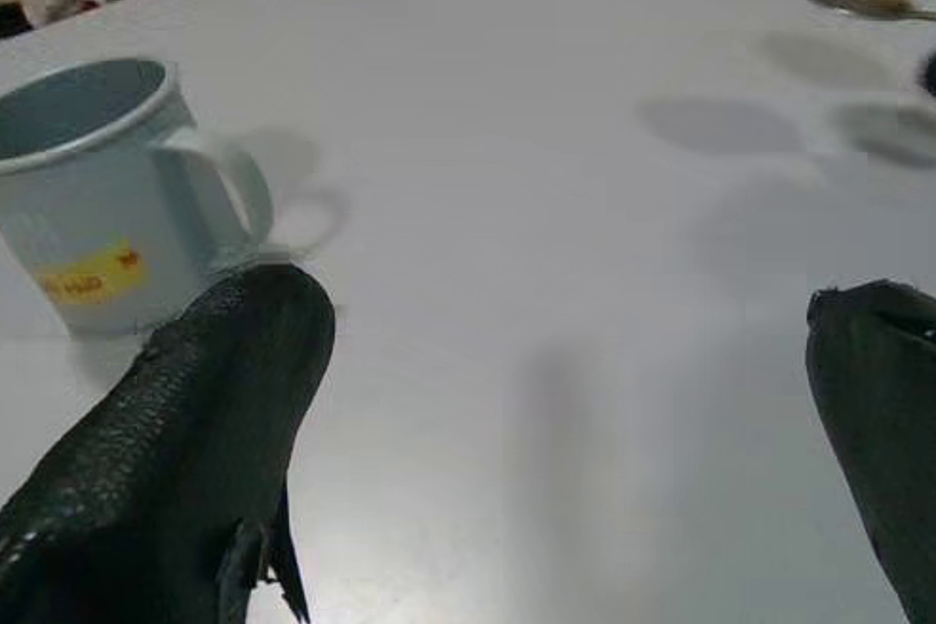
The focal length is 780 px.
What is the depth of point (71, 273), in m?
0.26
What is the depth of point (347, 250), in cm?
31.3
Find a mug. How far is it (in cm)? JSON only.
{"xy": [124, 206], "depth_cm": 25.8}
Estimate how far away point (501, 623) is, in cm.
18.5
